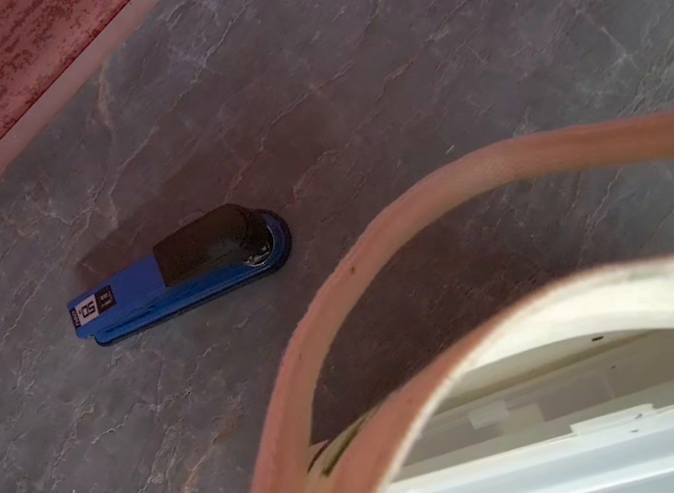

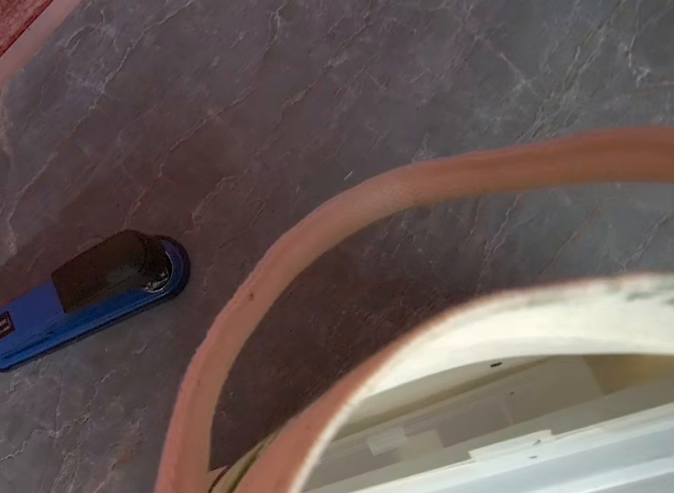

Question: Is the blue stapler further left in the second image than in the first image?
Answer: yes

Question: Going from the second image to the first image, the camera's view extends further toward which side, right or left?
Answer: left

